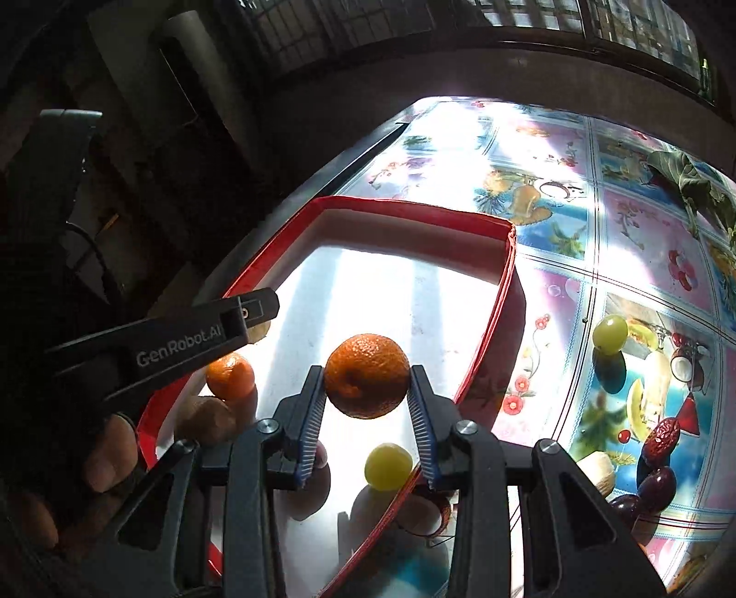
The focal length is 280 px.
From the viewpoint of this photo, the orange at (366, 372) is 0.105 meters away.
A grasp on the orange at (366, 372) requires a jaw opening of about 0.034 meters.
